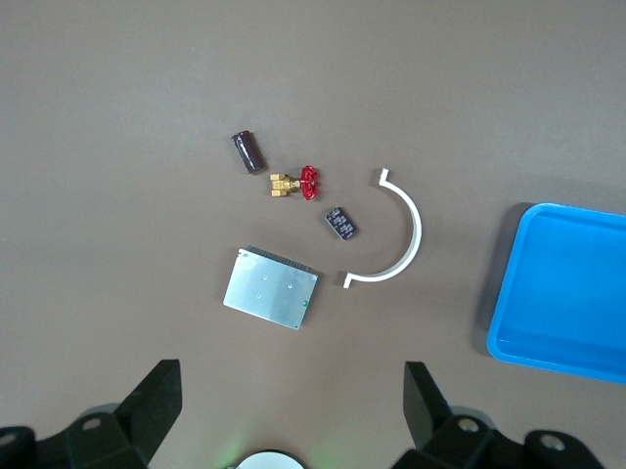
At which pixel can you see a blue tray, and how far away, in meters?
[586, 244], 0.599 meters

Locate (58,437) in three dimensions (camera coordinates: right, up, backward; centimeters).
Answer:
(-7.3, -5.6, -10.7)

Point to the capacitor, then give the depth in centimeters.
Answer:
(248, 152), 57.6 centimeters

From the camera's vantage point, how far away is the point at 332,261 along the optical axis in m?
0.62

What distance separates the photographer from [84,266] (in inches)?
25.48

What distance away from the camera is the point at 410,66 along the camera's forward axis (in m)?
0.56

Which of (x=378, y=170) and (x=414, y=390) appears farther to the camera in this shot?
(x=378, y=170)

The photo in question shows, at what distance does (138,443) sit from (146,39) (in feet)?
2.04

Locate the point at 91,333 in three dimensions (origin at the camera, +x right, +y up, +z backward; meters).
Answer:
(-0.400, -0.169, -0.670)

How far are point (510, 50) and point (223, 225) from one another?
0.51 m

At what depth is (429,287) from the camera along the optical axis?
0.63m

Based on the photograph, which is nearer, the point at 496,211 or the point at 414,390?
the point at 414,390

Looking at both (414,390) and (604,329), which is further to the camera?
(604,329)

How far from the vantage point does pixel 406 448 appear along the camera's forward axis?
2.240 ft

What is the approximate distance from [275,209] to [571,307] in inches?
20.16

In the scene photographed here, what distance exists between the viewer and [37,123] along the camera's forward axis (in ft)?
1.99

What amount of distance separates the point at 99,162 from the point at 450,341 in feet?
2.15

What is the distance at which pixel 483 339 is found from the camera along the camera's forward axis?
63.8cm

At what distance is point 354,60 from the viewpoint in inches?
22.30
